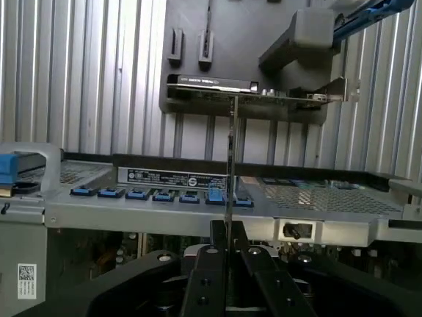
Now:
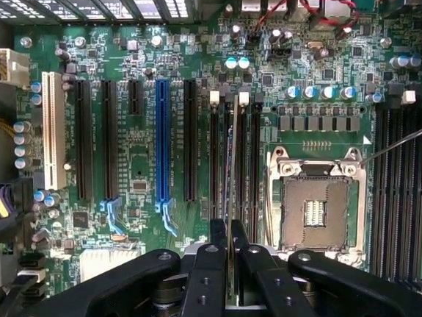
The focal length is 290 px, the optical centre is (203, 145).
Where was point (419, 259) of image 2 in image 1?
out of view
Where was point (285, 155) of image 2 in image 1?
hidden
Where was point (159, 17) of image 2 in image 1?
hidden
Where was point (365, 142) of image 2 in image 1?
hidden
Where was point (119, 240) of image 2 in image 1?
out of view
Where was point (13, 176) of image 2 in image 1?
hidden
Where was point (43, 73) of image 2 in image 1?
hidden
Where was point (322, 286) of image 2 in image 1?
on the gripper
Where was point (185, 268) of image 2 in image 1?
on the gripper
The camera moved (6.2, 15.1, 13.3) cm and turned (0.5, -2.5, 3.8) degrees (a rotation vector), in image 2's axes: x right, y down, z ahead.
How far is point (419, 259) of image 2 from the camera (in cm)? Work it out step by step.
Same point in image 1: out of view, so can't triangulate
Depth ≈ 22.0 cm
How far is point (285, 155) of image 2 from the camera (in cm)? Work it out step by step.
Same point in image 1: hidden, so can't triangulate
Depth ≈ 22.0 cm
